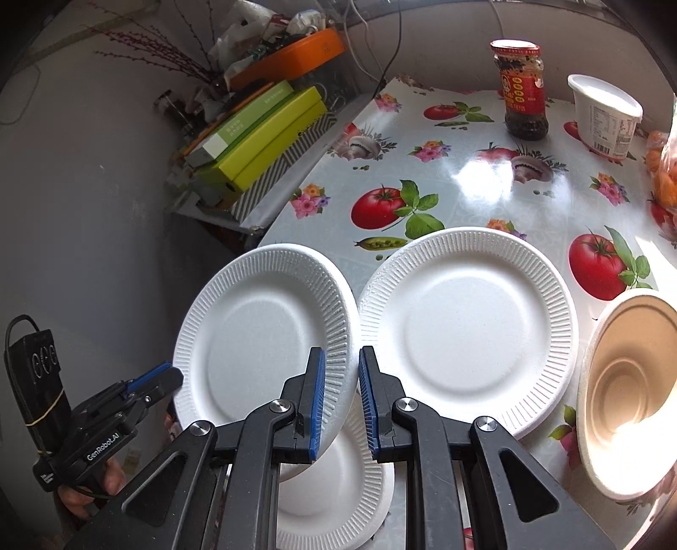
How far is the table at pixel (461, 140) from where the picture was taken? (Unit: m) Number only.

0.288

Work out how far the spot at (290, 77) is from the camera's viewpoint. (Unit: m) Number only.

0.412

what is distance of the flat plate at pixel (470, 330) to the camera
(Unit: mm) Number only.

174

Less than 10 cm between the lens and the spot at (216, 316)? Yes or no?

No.

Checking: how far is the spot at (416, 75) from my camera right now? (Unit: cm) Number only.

40.6

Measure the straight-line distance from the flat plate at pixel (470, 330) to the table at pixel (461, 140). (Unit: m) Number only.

0.271

